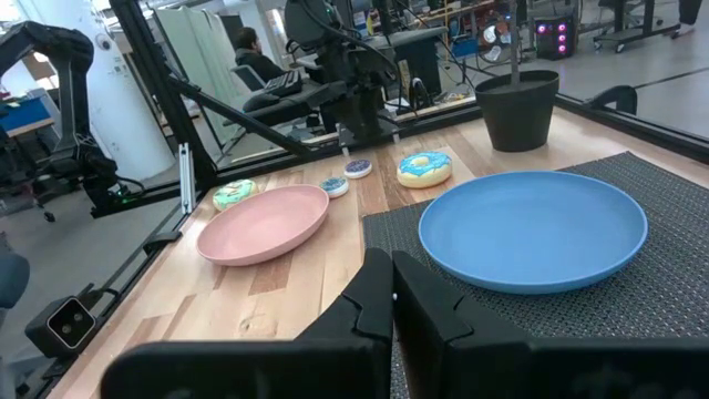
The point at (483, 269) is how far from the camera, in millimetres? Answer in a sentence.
I'd say 331 millimetres.
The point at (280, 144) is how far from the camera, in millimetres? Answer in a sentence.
I'd say 764 millimetres.
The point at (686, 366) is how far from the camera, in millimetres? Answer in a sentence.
I'd say 36 millimetres.
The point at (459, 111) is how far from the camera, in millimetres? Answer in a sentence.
I'd say 744 millimetres.
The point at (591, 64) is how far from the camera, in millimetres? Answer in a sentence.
I'd say 3522 millimetres.
